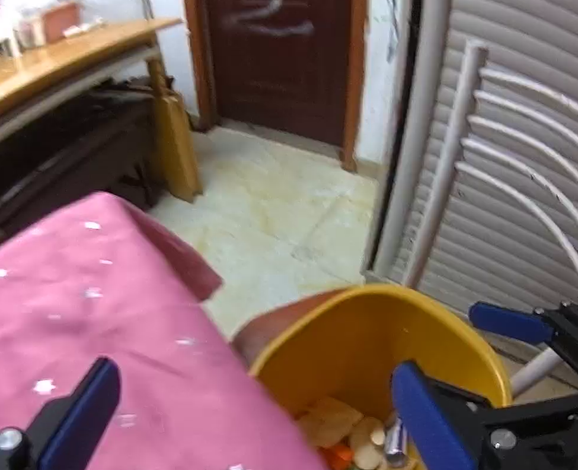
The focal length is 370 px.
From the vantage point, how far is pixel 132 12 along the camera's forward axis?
1.531m

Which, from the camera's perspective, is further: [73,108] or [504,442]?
[73,108]

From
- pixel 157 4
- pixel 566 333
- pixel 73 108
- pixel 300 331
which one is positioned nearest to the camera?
pixel 566 333

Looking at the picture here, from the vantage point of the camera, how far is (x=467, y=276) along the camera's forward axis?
911 millimetres

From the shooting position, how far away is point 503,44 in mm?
543

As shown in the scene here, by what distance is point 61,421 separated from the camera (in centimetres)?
6.8

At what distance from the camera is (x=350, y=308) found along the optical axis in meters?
0.358

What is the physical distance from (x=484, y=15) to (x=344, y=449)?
763 mm

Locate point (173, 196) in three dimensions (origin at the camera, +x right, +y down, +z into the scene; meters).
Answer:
(-0.496, -0.172, 1.525)

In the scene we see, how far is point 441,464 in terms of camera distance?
0.073 m

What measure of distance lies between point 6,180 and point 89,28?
745 millimetres

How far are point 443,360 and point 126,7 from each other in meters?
2.000

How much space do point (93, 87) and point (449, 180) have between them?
1.435m

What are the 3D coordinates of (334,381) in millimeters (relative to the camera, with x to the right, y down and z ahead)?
(61, 186, 442)

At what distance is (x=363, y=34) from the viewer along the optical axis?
48.76 inches

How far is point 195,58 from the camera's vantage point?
1689 millimetres
